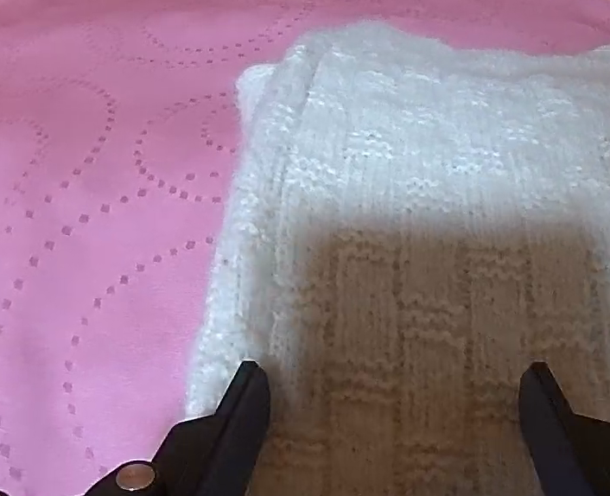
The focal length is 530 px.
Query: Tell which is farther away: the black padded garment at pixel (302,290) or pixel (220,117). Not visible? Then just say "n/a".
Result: n/a
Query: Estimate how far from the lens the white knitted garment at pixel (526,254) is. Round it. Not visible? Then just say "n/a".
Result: 14 cm, roughly.
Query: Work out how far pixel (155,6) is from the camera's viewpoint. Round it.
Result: Estimated at 39 cm.
